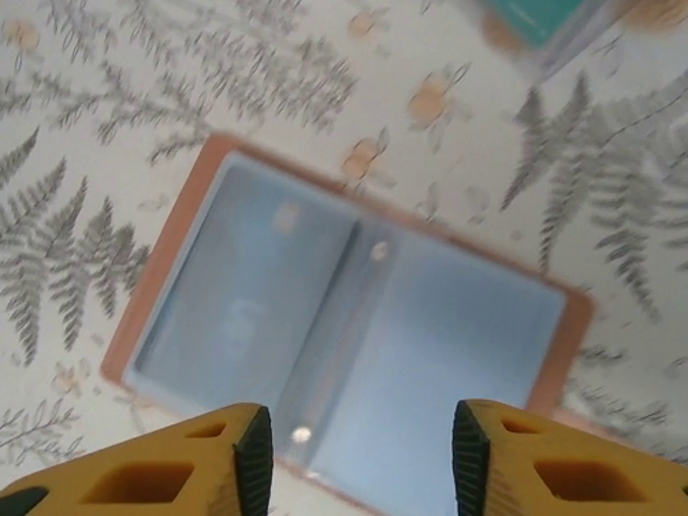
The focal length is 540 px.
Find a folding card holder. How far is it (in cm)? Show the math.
Pixel: (308, 301)
Endpoints: (287, 466), (409, 216)
Span in pixels = √((409 − 287)² + (466 − 216)²) = 278 px
Real span ≈ 10.5 cm
Distance = focal length × real span ÷ span in pixels = 540 × 10.5 ÷ 278 = 20.4 cm
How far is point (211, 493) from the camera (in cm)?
6.3
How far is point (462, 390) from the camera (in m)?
0.199
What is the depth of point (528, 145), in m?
0.206
